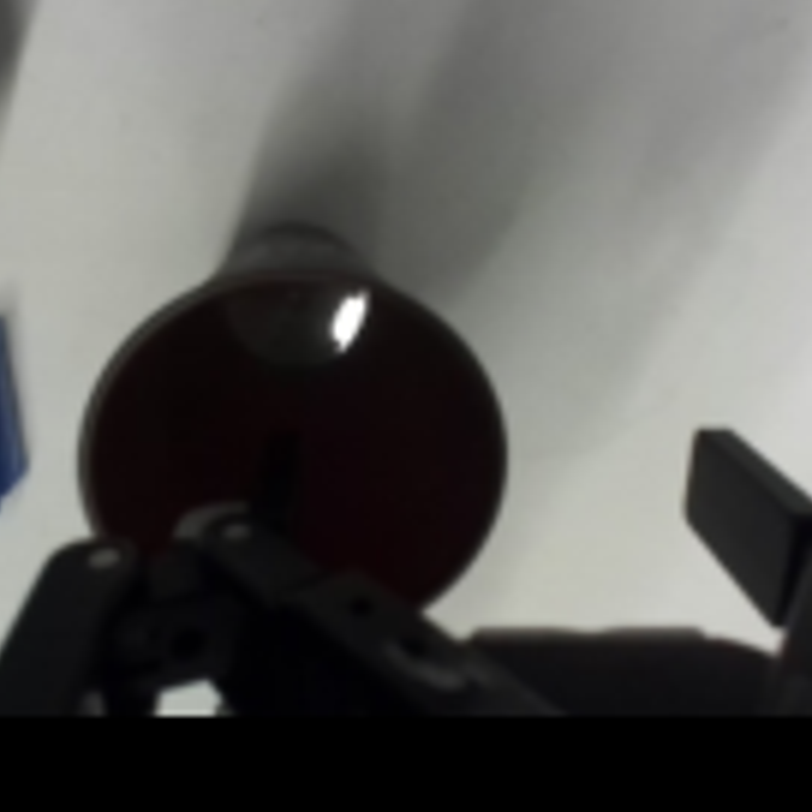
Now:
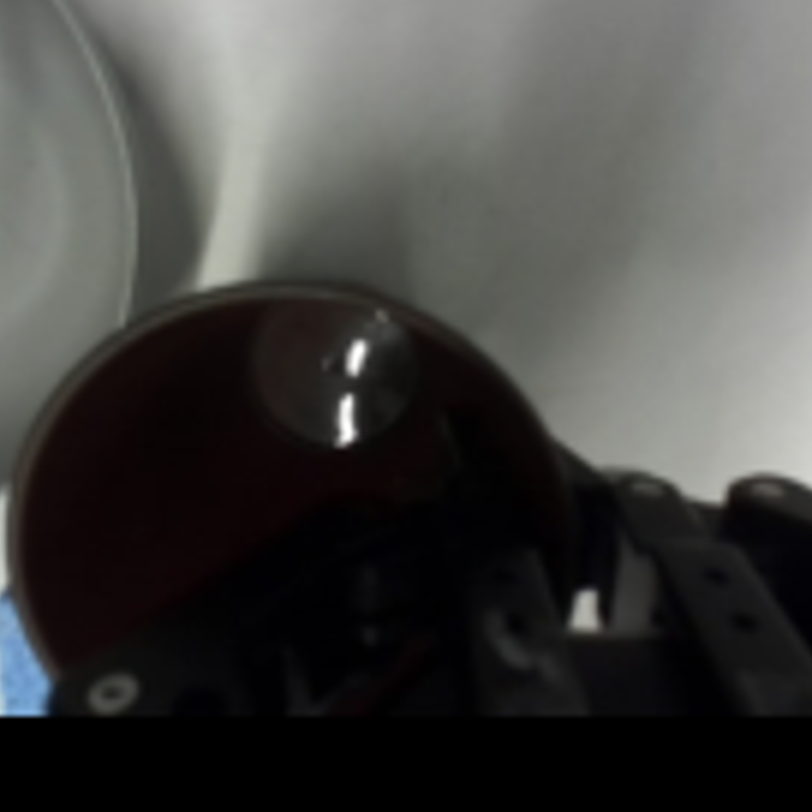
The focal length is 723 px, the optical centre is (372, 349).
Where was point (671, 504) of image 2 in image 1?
on the gripper
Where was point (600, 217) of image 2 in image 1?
[400, 62]
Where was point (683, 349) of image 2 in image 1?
[464, 194]
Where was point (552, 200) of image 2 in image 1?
[359, 39]
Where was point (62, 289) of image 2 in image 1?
out of view
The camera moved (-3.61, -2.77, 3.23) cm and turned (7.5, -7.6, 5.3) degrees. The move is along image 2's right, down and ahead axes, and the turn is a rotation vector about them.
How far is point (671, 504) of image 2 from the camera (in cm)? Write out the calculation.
Same point in image 1: it moves with the camera, so can't triangulate
Estimated depth ≈ 11.3 cm
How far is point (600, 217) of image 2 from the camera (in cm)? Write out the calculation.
Same point in image 1: (400, 62)
Lens distortion: small
Without the rotation = (400, 62) rotated by (-7.5, 7.6, -5.3) degrees = (472, 158)
Disparity in x = 472 - 600 = -128 px
Pixels from centre = 472 - 372 = 100 px
Depth = (focal length · move right - pixels from centre · move ahead) / disparity = (723 · (-3.61) - 100 · 3.23) / (-128) = (-2610.03 - 323) / (-128) = -2933.03 / (-128) = 22.9 cm
